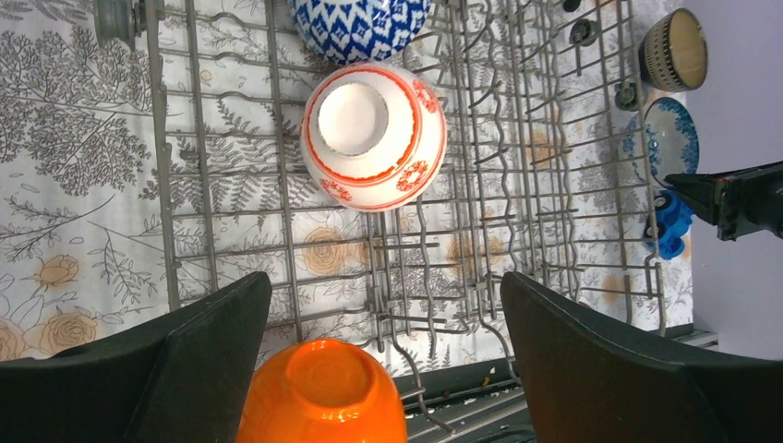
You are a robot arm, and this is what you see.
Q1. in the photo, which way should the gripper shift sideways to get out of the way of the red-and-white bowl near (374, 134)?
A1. Right.

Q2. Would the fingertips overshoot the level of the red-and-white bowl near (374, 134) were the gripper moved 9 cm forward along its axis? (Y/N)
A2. N.

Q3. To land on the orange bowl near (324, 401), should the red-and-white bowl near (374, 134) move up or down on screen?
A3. Down.

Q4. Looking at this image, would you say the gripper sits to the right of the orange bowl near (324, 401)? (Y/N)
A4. Y.

